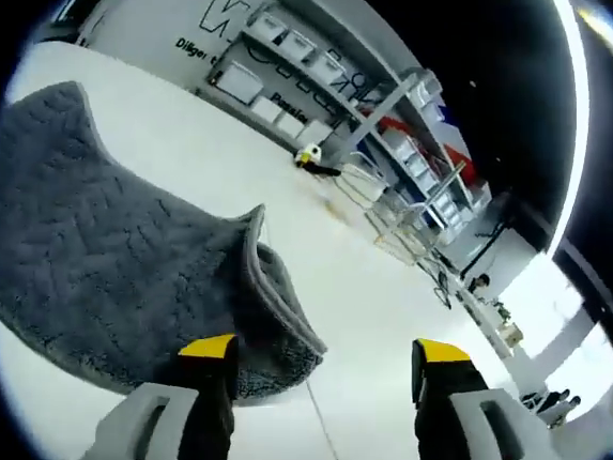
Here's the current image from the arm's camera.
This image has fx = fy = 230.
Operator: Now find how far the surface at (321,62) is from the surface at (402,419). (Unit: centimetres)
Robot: 217.3
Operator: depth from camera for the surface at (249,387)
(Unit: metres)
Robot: 0.103
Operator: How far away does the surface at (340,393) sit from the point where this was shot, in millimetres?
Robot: 150
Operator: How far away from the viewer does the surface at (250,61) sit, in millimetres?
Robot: 1812
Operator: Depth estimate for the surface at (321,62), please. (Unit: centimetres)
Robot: 157.0
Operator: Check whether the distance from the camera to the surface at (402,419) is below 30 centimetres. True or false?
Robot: True.
